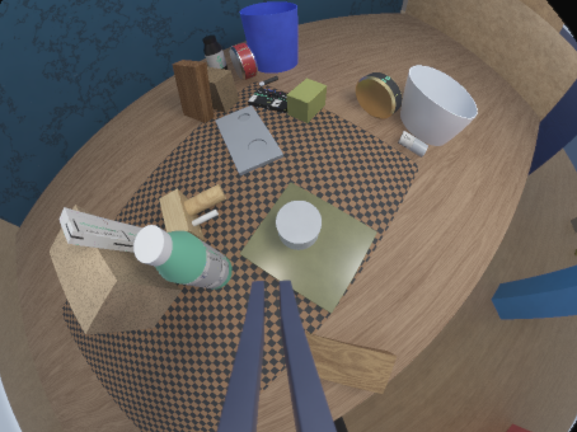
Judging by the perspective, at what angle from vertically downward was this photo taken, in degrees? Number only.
21
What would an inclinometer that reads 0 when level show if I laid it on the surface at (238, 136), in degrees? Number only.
0
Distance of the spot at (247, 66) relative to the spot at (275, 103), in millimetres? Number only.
109
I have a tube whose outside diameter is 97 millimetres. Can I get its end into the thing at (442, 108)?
yes
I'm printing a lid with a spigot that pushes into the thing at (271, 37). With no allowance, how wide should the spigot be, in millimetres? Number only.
116
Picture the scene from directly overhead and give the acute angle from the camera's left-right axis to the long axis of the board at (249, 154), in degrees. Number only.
65
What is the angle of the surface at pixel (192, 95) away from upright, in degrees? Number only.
15
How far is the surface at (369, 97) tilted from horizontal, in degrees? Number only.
90
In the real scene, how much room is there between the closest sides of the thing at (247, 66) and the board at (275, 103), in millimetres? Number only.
41
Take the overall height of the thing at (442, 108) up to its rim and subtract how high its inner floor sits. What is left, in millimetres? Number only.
92
